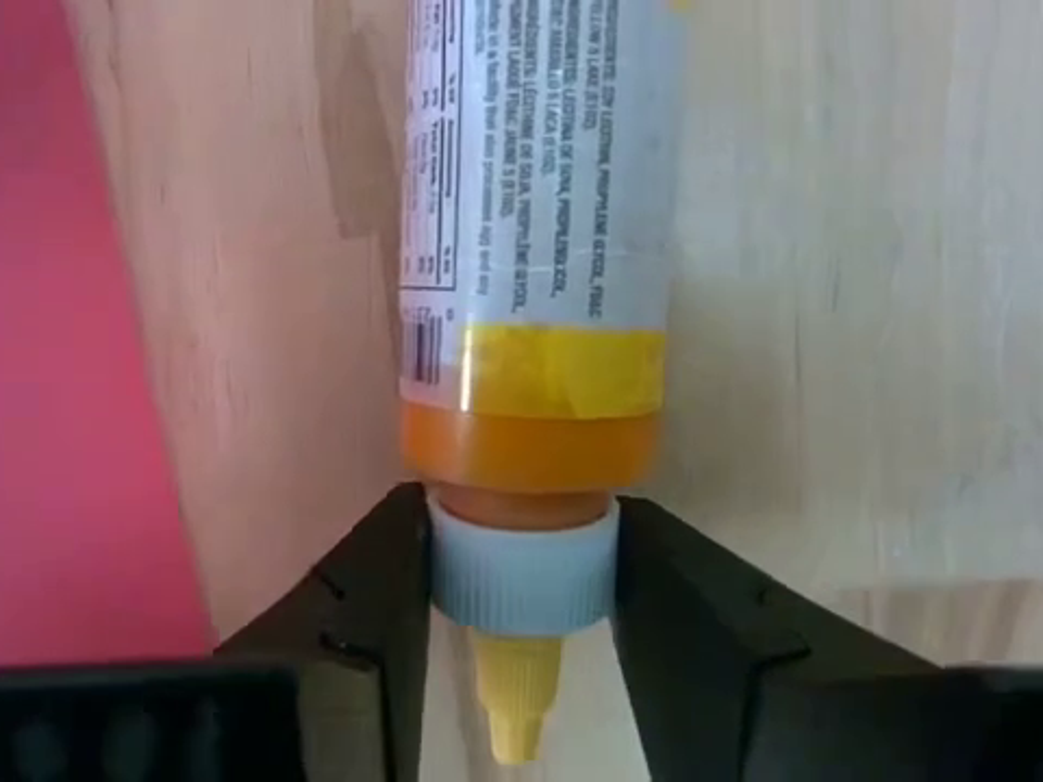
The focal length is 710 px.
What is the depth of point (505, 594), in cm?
8.8
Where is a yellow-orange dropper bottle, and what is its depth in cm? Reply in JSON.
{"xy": [546, 105], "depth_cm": 7.5}
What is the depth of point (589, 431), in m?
0.083
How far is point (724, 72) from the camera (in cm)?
10.2
